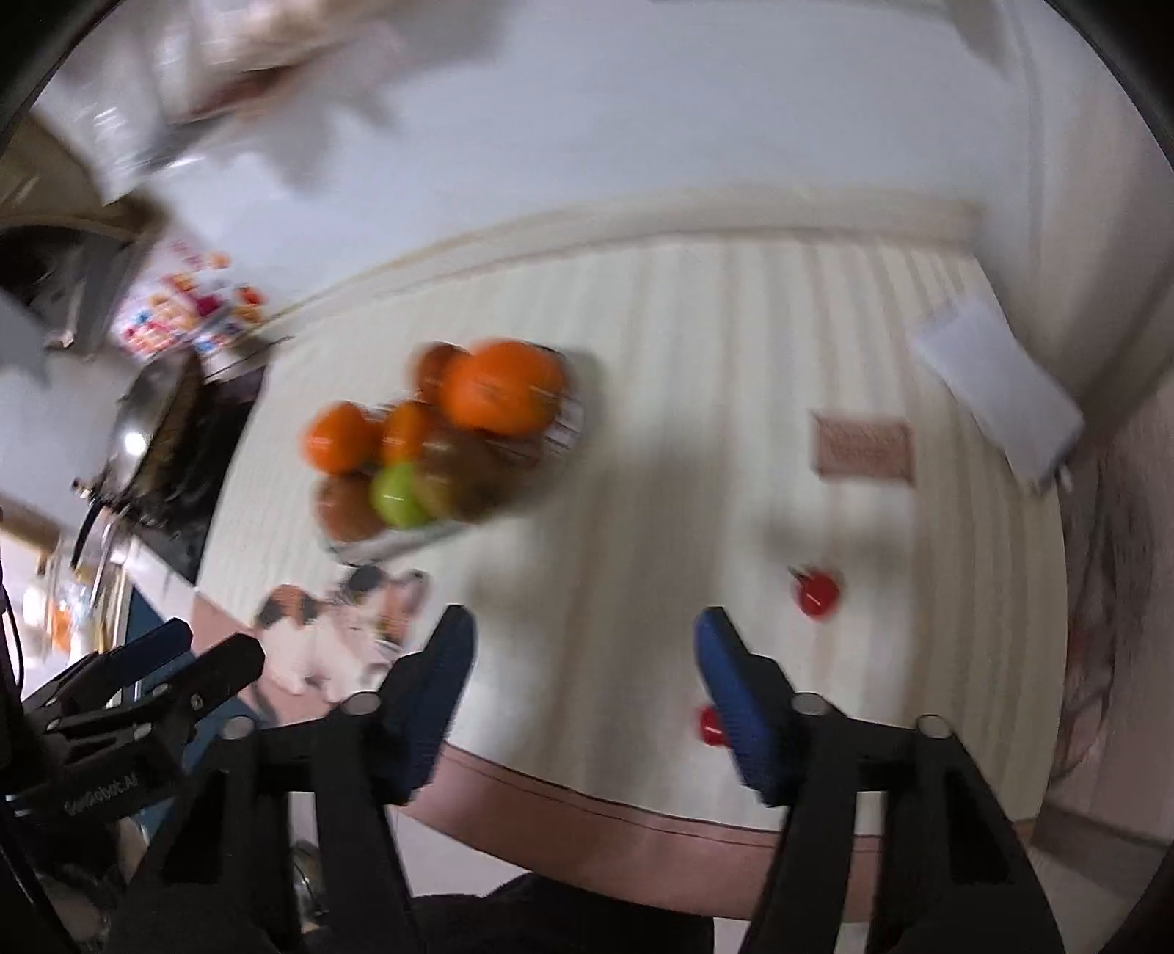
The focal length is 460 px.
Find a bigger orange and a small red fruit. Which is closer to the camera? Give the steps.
Bigger orange: at (503, 389), depth ≈ 29.6 cm
Small red fruit: at (817, 594), depth ≈ 23.7 cm
Depths: 23.7 < 29.6
Answer: small red fruit
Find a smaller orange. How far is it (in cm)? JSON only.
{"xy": [409, 422], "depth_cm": 35.0}
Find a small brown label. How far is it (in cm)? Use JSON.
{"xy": [874, 448], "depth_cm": 26.5}
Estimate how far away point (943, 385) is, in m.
0.256
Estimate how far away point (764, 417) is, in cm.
30.3
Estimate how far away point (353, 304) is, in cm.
56.9
